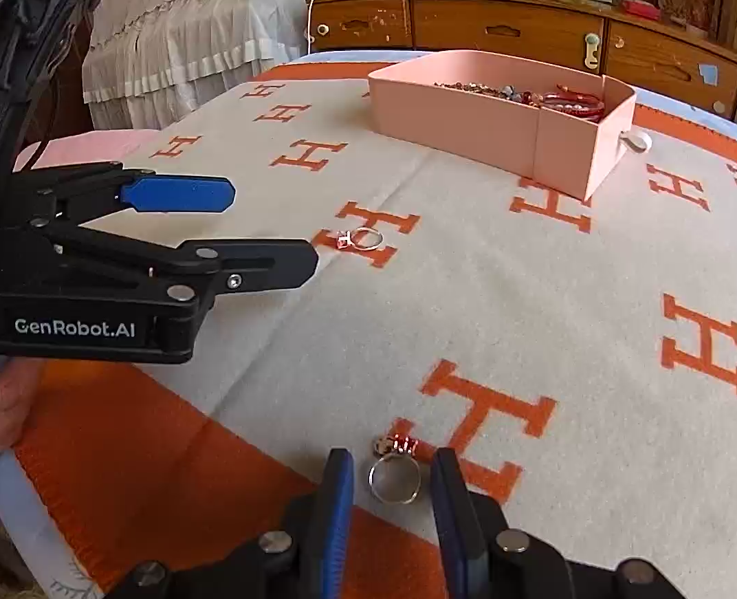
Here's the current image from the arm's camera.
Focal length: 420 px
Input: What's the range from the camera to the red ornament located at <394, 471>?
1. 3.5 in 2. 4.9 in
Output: 2
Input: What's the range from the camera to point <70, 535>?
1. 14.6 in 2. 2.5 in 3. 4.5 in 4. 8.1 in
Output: 3
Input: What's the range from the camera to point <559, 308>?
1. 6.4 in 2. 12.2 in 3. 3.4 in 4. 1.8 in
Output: 1
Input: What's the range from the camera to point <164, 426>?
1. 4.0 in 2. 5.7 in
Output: 2
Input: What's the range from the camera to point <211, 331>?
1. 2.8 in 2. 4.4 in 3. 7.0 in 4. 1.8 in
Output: 3
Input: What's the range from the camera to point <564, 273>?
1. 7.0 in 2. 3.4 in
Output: 1
